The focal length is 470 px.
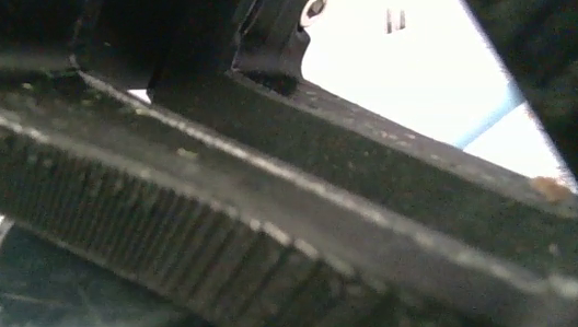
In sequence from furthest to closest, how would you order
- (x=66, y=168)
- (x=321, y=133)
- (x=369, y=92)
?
(x=369, y=92) → (x=321, y=133) → (x=66, y=168)

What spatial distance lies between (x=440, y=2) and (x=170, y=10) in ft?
2.436

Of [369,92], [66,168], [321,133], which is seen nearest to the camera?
[66,168]

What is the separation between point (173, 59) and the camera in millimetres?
72

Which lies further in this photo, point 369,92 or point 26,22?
point 369,92

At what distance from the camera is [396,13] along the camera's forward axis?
78.8 cm

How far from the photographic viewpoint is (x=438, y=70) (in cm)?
58.7

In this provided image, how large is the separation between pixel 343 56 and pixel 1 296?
2.123 ft

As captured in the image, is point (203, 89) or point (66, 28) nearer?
point (66, 28)

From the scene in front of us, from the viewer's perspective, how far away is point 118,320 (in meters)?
0.064

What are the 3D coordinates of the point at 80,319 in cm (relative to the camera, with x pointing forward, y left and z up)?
(6.4, 3.0, -2.3)

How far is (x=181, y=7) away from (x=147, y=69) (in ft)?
0.037

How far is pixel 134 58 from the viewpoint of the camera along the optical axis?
0.070 metres

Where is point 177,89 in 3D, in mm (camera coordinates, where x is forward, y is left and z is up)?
(72, 17, 11)

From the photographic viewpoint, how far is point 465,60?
602mm

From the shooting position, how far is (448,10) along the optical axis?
732 mm

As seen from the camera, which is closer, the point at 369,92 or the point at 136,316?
the point at 136,316

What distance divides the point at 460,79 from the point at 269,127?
1.766ft

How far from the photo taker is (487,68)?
57.0 cm

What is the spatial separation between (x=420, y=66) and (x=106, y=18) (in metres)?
0.581

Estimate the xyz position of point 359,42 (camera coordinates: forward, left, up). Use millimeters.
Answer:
(781, -109, 194)

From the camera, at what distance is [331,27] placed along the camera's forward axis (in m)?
0.743
